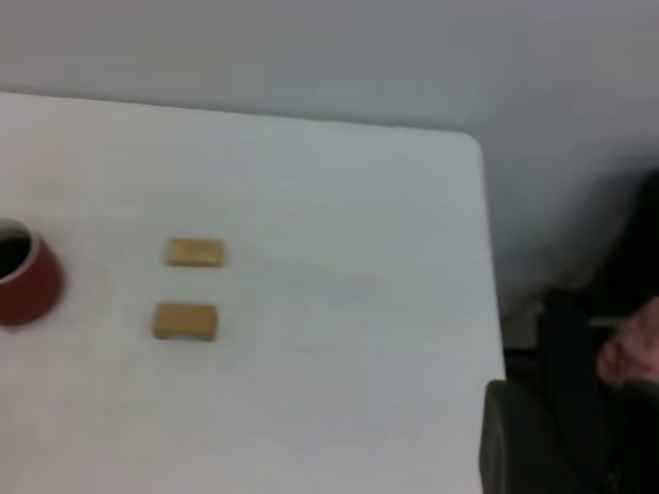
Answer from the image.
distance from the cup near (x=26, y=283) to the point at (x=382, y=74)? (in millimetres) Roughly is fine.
450mm
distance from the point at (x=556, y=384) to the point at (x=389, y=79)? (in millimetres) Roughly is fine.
473mm
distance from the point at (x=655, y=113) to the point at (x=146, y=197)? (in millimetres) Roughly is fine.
616mm
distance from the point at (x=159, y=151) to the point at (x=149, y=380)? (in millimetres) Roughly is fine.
294mm
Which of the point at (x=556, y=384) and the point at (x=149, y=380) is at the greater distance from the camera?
The point at (x=556, y=384)
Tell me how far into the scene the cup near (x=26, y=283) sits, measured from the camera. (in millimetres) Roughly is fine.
611mm
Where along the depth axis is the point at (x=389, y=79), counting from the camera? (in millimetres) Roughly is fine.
749mm
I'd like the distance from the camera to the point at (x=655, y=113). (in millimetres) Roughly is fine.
763mm
